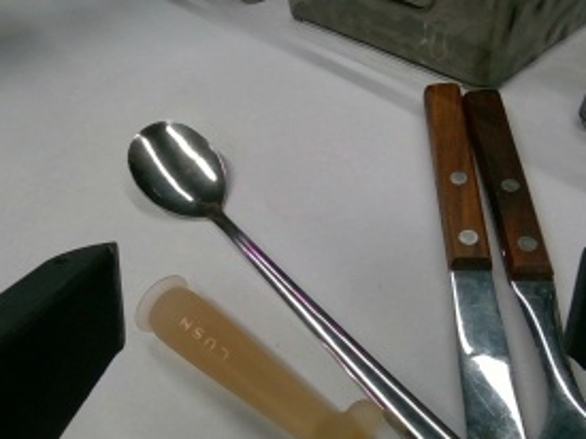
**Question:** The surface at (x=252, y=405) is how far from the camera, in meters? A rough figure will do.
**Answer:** 0.12 meters.

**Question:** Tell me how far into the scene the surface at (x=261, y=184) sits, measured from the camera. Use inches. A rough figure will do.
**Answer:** 8 inches.

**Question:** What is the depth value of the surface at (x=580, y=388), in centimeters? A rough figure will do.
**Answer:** 12 centimeters.

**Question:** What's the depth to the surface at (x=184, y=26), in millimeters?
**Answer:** 314 millimeters.

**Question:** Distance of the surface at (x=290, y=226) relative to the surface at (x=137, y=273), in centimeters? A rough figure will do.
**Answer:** 6 centimeters.

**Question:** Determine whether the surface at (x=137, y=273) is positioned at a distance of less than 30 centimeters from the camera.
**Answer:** Yep.

